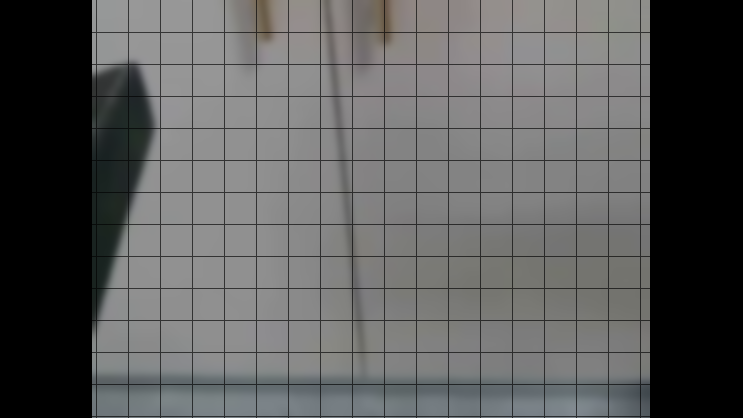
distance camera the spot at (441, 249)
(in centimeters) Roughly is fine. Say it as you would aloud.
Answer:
Seventy-five centimetres.
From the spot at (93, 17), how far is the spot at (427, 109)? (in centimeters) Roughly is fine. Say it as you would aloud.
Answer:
Twenty-four centimetres.
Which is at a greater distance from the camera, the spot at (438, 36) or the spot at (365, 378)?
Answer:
The spot at (365, 378).
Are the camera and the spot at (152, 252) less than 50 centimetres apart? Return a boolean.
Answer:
False
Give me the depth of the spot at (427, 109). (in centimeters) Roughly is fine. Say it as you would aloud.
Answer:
Sixty-four centimetres.
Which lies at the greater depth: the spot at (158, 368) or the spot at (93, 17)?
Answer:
The spot at (158, 368).
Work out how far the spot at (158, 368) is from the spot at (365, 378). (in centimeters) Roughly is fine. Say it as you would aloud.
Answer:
Twenty-two centimetres.
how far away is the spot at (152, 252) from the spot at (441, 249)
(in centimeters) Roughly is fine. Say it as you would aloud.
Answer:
Twenty-five centimetres.
